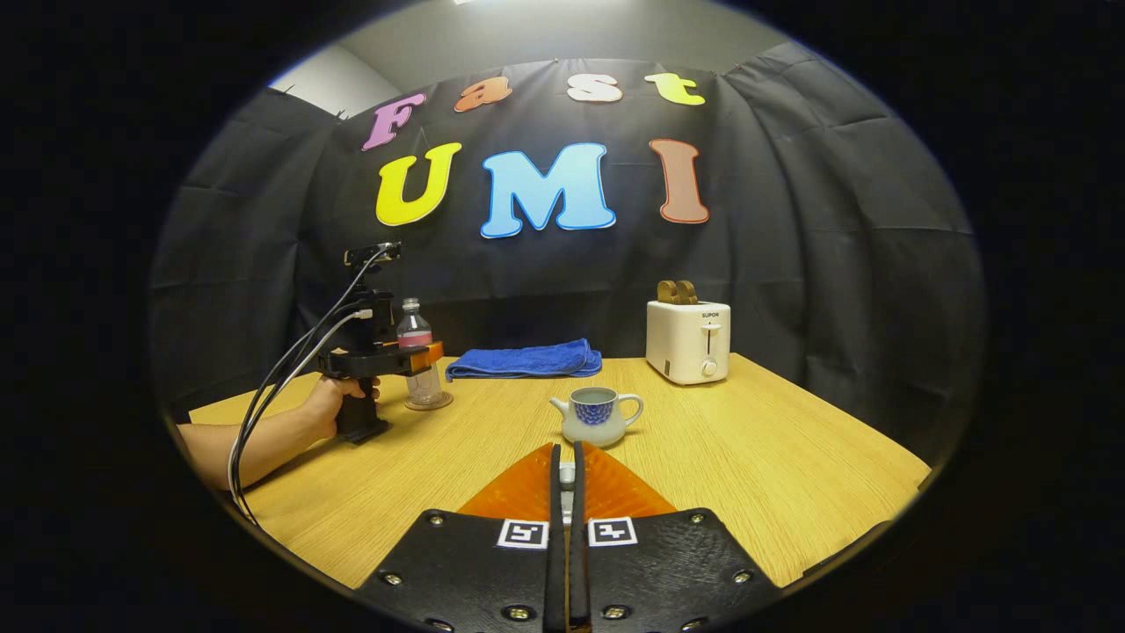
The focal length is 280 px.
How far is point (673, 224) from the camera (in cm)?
65.9
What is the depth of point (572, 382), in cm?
54.5
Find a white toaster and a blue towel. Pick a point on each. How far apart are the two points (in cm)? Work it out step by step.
White toaster: at (689, 328), depth ~ 45.3 cm
Blue towel: at (568, 359), depth ~ 60.4 cm
Offset across the image ~ 22.2 cm
Depth offset = 60.4 - 45.3 = 15.1 cm
Distance = sqrt(offset across the image**2 + depth offset**2) = sqrt(22.2**2 + 15.1**2) = 26.8 cm
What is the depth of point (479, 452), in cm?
29.5
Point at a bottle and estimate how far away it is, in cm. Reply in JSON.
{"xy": [416, 335], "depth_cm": 40.5}
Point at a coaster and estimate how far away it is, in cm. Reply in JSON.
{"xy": [446, 396], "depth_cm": 46.3}
